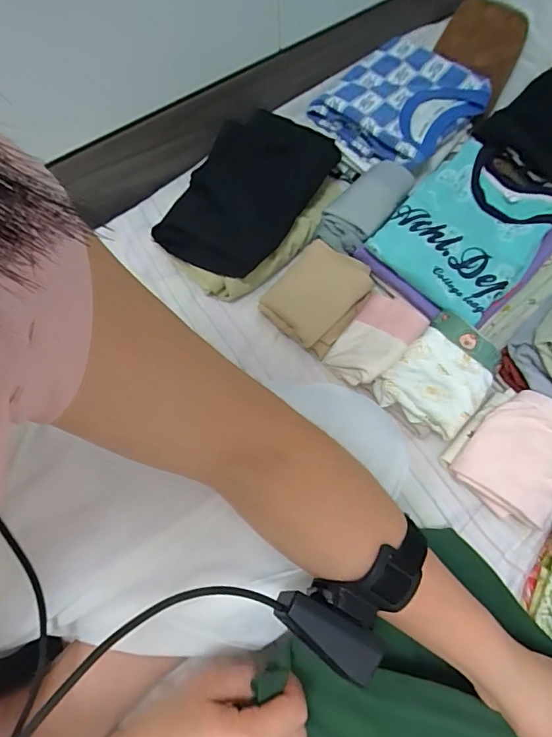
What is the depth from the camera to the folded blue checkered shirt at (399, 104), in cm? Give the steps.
Edge pixels: (349, 160), (461, 65)
Actual span across the line of sight ≈ 18.7 cm
Apparent span = √((461 − 349)² + (160 − 65)²) = 147 px
Focal length ≈ 470 px
Distance = focal length × actual span / apparent span = 470 × 18.7 / 147 = 59.8 cm
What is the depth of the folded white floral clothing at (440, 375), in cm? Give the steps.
Edge pixels: (466, 351), (406, 419)
Actual span across the line of sight ≈ 9.0 cm
Apparent span = √((466 − 406)² + (419 − 351)²) = 91 px
Distance = focal length × actual span / apparent span = 470 × 9.0 / 91 = 46.5 cm
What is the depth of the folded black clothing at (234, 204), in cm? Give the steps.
Edge pixels: (294, 121), (193, 266)
Actual span across the line of sight ≈ 21.0 cm
Apparent span = √((294 − 193)² + (266 − 121)²) = 177 px
Distance = focal length × actual span / apparent span = 470 × 21.0 / 177 = 55.8 cm
